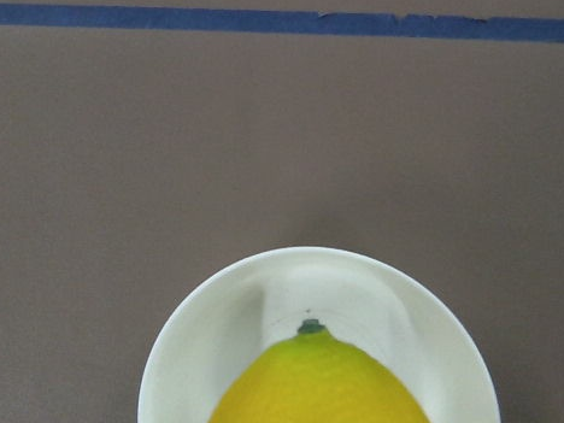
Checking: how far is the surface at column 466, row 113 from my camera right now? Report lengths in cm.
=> 22.9 cm
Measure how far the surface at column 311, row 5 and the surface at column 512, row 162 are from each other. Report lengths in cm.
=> 10.6 cm
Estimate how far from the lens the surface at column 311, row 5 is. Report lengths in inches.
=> 9.2 in
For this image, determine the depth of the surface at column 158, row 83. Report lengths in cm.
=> 24.2 cm
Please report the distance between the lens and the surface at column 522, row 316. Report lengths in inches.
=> 9.0 in
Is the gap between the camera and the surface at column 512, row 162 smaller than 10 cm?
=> No
